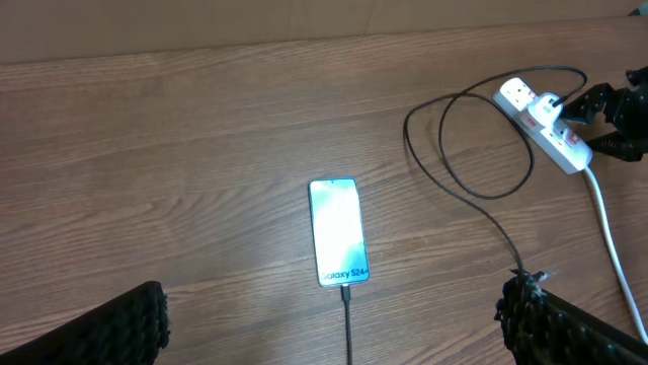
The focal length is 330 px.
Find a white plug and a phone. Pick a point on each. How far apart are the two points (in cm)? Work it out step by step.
White plug: pixel (530, 107), depth ≈ 57.0 cm
Phone: pixel (338, 234), depth ≈ 49.3 cm
Gap across the image ≈ 39.6 cm
Depth gap = 57.0 − 49.3 = 7.7 cm
Straight-line distance = √(gap across the image² + depth gap²) = √(39.6² + 7.7²) = 40.3 cm
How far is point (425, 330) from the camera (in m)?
0.481
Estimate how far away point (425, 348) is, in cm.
47.4
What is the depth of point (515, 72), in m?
0.656
